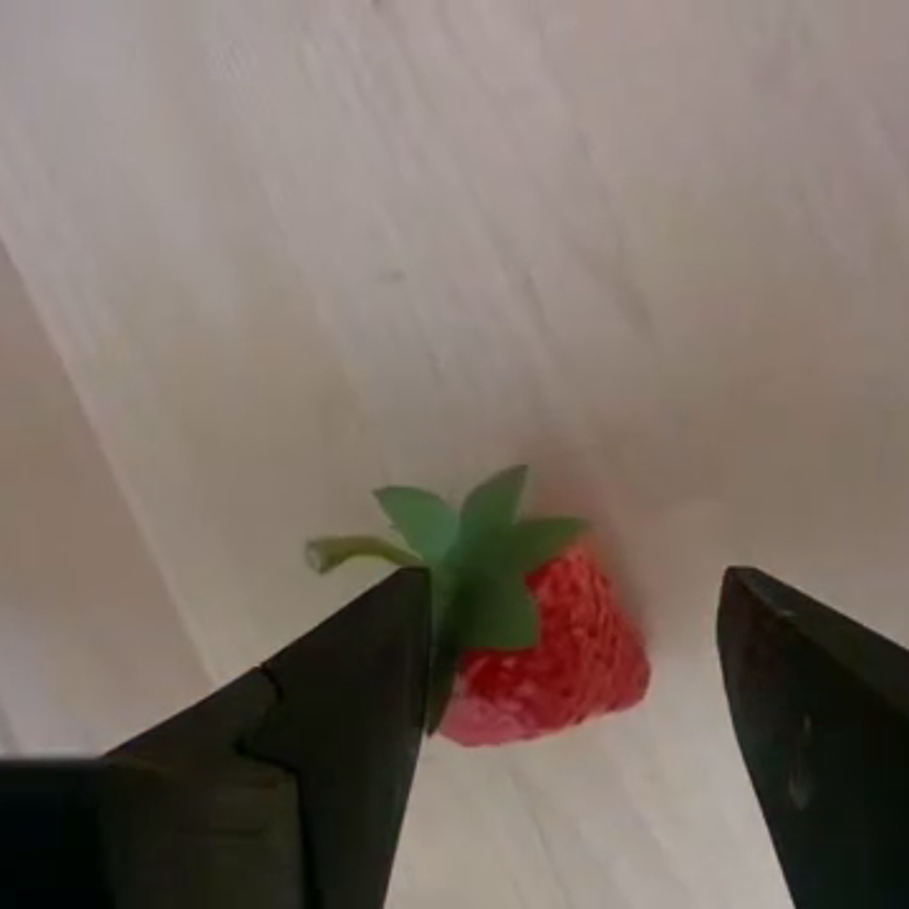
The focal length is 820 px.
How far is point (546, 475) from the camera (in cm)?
12.5
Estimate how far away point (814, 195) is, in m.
0.109
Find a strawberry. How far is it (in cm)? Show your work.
Position in the image: (541, 667)
Edge pixels: (408, 487), (573, 723)
Apparent size = sqrt((573 - 408)**2 + (723 - 487)**2) = 288 px
True size ~ 4.4 cm
Depth = focal length * true size / apparent size = 820 * 4.4 / 288 = 12.5 cm
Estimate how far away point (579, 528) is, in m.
0.125
